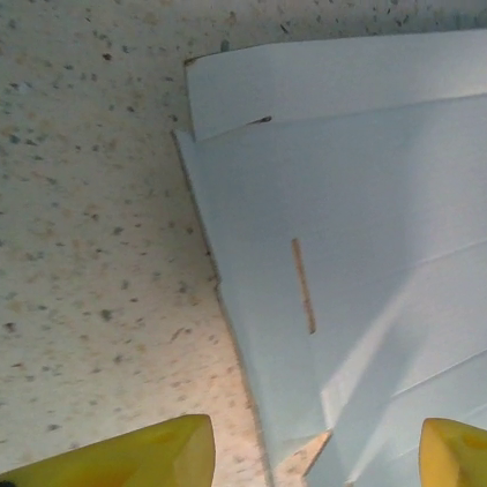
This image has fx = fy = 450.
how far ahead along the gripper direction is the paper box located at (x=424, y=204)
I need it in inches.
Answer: 5.4
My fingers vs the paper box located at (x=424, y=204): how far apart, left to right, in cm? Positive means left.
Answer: -5.0
